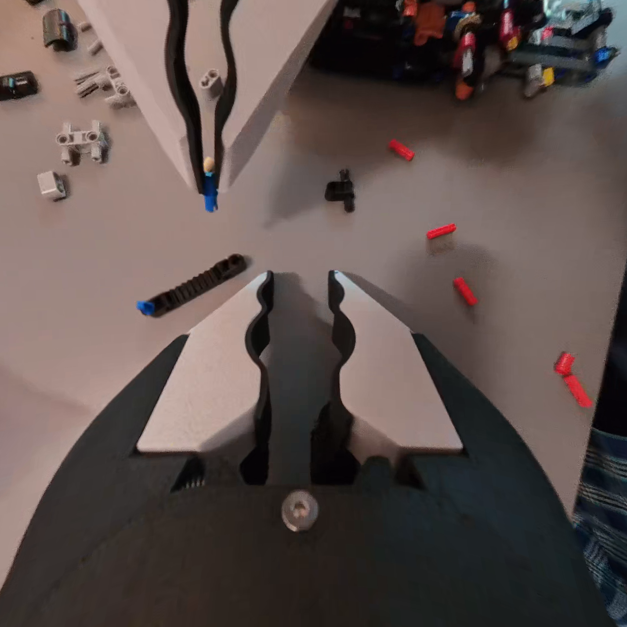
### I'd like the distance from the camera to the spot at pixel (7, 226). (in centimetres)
15.2

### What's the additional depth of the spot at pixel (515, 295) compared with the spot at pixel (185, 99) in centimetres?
8.1

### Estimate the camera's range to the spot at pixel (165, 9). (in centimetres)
6.2

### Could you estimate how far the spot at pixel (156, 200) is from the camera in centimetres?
15.9

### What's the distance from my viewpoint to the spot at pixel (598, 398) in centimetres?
16.4

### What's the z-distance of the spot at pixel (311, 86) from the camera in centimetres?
17.7

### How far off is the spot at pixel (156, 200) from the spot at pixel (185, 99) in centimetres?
9.6

